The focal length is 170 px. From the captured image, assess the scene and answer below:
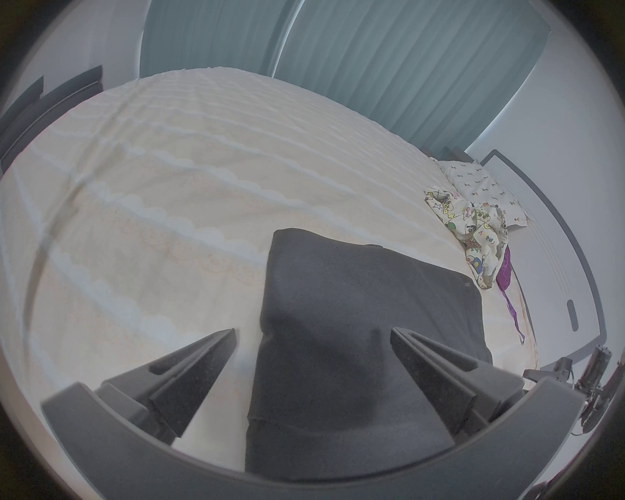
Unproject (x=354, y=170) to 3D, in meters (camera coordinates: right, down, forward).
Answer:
(0.080, -0.148, 0.292)

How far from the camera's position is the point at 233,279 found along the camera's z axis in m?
0.115

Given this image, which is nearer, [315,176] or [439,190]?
[315,176]

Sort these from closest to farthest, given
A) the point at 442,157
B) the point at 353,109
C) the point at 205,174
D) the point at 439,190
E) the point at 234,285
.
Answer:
1. the point at 234,285
2. the point at 205,174
3. the point at 439,190
4. the point at 353,109
5. the point at 442,157

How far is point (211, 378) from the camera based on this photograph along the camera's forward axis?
62 mm

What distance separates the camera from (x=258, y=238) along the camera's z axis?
0.141m

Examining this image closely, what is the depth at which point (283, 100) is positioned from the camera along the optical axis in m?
0.428

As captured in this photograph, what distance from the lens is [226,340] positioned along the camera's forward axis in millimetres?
81

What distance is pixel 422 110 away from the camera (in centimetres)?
97.6

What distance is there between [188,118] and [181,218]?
238 mm

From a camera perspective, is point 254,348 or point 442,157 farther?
point 442,157

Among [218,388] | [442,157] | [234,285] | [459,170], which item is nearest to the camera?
[218,388]

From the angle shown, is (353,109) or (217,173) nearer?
(217,173)

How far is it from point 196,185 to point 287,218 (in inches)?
3.97

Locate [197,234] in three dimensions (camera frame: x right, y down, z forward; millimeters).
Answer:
(-93, -12, 121)

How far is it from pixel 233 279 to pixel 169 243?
2.38 inches

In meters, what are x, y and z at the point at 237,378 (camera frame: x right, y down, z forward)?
(-0.045, 0.078, 0.083)

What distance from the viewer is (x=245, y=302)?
0.110 metres

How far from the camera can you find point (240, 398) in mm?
76

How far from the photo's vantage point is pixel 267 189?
177mm

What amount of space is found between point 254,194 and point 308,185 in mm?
74

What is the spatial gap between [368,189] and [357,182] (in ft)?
0.072

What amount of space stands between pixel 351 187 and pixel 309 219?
11.7cm
